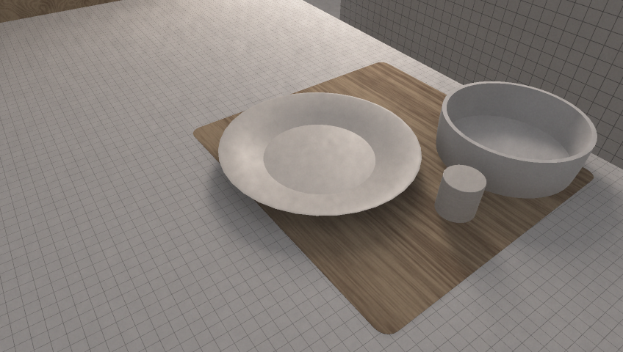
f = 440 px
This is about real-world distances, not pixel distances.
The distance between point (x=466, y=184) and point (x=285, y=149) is 0.189 m.
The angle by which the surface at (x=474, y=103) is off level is 87°.
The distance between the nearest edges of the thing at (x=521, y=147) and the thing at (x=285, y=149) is 0.024 m.
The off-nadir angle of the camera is 49°.
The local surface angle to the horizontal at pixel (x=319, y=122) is 17°.
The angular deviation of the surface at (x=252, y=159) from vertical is 69°.
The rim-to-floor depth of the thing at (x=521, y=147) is 0.042 m.
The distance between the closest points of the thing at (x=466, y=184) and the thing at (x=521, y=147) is 0.021 m.
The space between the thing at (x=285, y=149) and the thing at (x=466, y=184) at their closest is 0.023 m.
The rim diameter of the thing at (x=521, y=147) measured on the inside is 0.140 m.
